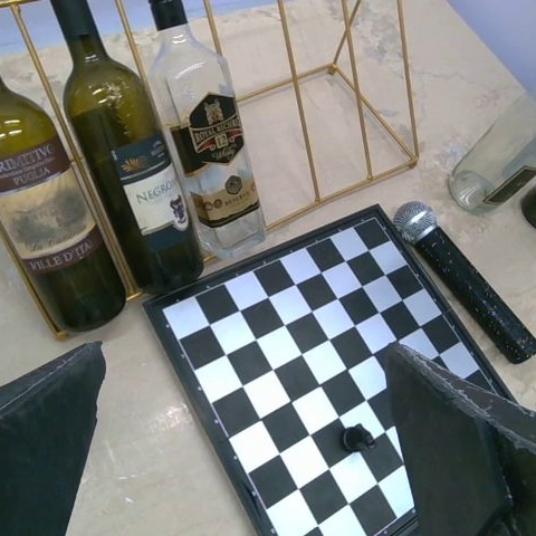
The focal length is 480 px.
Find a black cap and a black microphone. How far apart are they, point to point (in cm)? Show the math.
Black cap: pixel (165, 22), depth ~ 42.0 cm
Black microphone: pixel (414, 220), depth ~ 58.0 cm
Offset across the image ~ 31.0 cm
Depth offset = 58.0 - 42.0 = 16.0 cm
Total distance = sqrt(offset across the image**2 + depth offset**2) = sqrt(31.0**2 + 16.0**2) = 34.9 cm
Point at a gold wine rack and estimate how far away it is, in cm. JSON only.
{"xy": [329, 69], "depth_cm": 72.4}
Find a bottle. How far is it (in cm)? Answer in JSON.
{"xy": [7, 134], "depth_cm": 36.0}
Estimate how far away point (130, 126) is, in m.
0.40
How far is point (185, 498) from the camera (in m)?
0.44
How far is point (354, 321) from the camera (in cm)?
53.0
